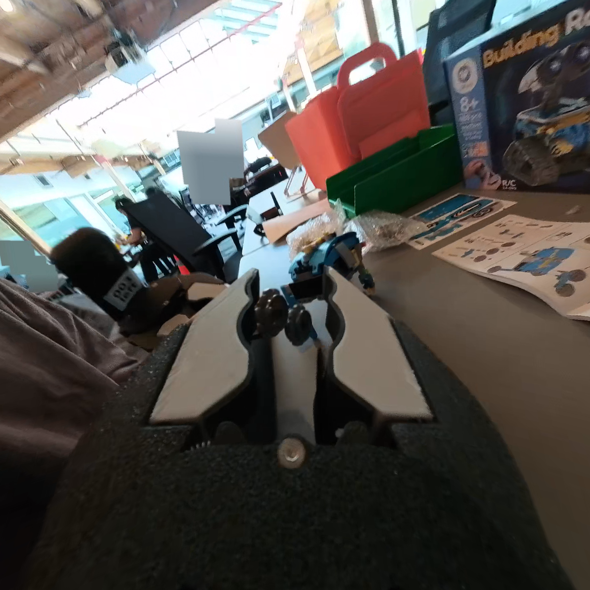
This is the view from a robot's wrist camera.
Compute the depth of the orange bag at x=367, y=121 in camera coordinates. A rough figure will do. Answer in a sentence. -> The orange bag at x=367, y=121 sits about 2 feet away.
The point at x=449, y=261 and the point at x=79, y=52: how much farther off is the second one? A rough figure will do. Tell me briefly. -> by 11 feet
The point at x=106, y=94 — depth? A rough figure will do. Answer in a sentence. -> It's roughly 14 feet from the lens.
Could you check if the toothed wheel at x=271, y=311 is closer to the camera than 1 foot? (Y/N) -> Y.
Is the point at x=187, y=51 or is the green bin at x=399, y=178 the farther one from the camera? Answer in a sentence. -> The point at x=187, y=51 is further.
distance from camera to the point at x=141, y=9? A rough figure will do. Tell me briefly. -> 11 feet or so.
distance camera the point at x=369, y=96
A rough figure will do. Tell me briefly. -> Approximately 2 feet.
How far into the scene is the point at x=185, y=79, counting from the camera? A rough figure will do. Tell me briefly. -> Estimated at 16 feet.
